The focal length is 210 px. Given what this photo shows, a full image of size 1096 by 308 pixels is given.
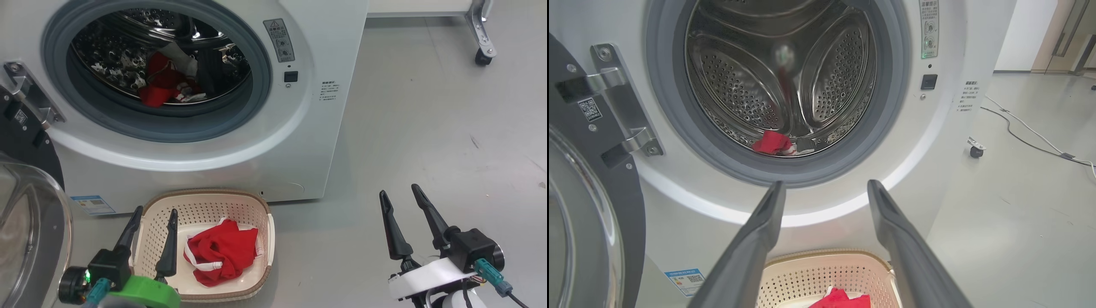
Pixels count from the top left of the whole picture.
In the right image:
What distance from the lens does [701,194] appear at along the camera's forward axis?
0.995ft

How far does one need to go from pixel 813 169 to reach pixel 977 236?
0.55 meters

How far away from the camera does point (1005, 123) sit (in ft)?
4.00

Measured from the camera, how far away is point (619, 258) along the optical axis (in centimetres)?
14.8

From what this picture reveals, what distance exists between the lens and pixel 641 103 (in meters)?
0.23

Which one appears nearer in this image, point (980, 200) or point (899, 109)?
point (899, 109)

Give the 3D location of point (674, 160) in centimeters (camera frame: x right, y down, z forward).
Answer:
(-19.5, 1.2, 26.9)

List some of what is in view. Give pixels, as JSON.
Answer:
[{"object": "cable", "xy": [1033, 130]}]

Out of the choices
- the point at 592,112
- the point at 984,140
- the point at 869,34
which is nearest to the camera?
the point at 592,112

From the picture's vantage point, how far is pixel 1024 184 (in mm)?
755

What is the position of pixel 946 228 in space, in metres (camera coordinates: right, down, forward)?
(0.354, 0.220, 0.592)

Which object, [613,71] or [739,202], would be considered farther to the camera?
[739,202]

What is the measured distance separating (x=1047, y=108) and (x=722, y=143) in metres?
2.13

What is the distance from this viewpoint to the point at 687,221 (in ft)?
0.99

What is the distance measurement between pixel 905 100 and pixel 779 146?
207 millimetres

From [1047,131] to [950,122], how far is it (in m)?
1.39

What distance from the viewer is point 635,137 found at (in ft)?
0.74

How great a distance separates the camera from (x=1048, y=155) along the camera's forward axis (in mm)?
919
